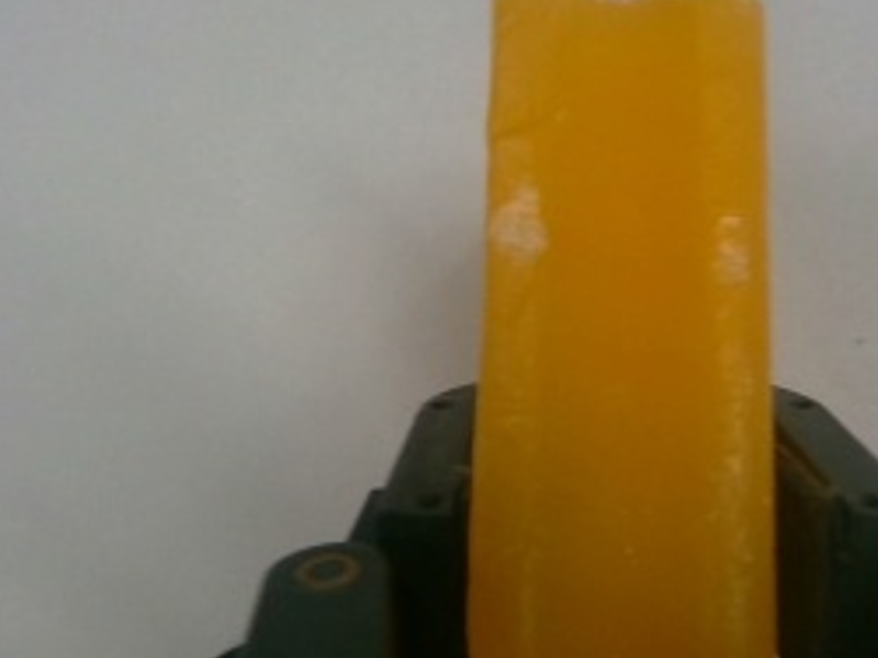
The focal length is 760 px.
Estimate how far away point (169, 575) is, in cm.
13.7
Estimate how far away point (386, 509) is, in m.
0.074
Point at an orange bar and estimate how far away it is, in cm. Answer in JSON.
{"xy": [620, 519], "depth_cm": 7.4}
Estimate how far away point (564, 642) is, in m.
0.073
